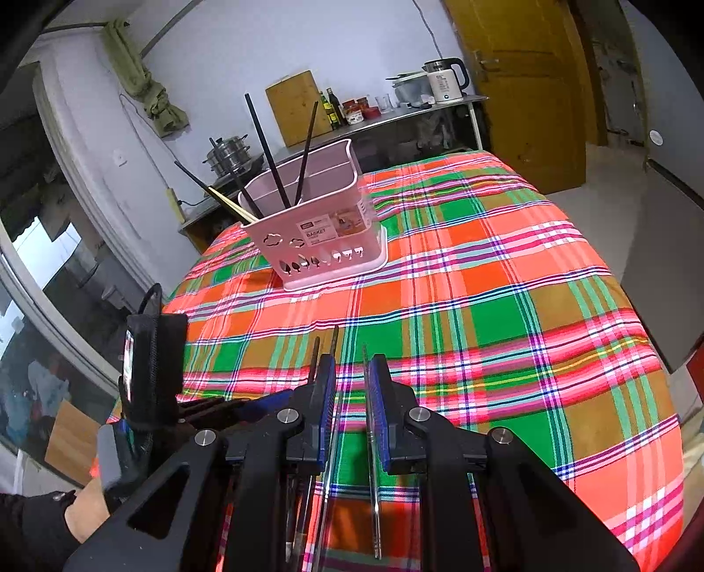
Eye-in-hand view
Query: Is the spot at pixel (449, 287) nearer to the point the photo was taken from than the spot at pixel (551, 145)? True or false?
Result: True.
Query: Distance from camera: which is greater, the spot at pixel (141, 247) or the spot at pixel (207, 107)?
Result: The spot at pixel (207, 107).
Query: Assess if the spot at pixel (388, 379) is at a larger distance from the camera than the spot at pixel (482, 267). True or false?
Result: False.
